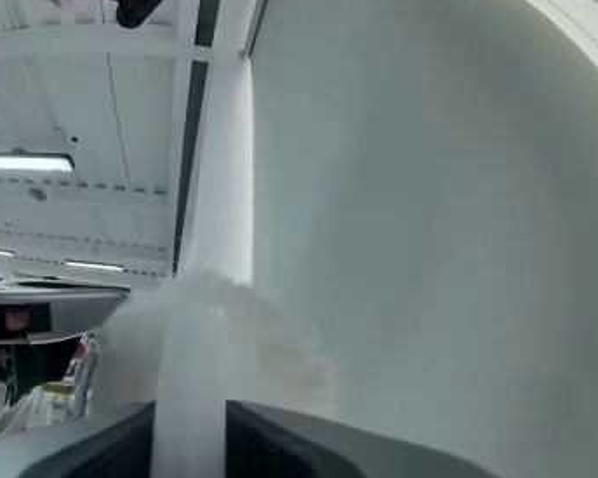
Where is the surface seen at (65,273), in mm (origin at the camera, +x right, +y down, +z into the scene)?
(-4999, 682, 4155)

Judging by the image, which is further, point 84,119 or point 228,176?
point 84,119

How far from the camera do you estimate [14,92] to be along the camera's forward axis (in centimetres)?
114.9

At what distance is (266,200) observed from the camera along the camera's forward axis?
2.383 ft

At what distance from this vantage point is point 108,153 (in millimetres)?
2070

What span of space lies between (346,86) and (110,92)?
2030 mm

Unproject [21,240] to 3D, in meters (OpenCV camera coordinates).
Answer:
(-5.279, -0.124, 3.239)

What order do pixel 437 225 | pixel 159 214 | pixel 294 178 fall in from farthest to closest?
pixel 159 214
pixel 294 178
pixel 437 225

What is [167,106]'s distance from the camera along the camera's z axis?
1.794 meters

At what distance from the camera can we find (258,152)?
891mm

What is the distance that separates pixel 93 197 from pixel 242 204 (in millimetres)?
2779

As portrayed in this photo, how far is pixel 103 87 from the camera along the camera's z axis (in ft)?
4.840

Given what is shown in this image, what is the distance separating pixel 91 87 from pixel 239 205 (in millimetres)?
1757

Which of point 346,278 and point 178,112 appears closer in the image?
point 346,278

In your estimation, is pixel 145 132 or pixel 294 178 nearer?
pixel 294 178

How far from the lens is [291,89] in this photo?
64.7 centimetres

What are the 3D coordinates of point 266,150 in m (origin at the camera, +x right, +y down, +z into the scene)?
(-0.086, -0.268, 0.789)

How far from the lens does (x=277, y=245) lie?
605 mm

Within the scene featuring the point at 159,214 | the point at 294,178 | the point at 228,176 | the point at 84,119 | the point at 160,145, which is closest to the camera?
the point at 294,178

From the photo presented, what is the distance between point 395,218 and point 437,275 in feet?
0.265

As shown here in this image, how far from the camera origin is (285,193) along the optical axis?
60.6 centimetres

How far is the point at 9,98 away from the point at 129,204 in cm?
174.8

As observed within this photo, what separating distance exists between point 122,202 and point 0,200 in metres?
2.190
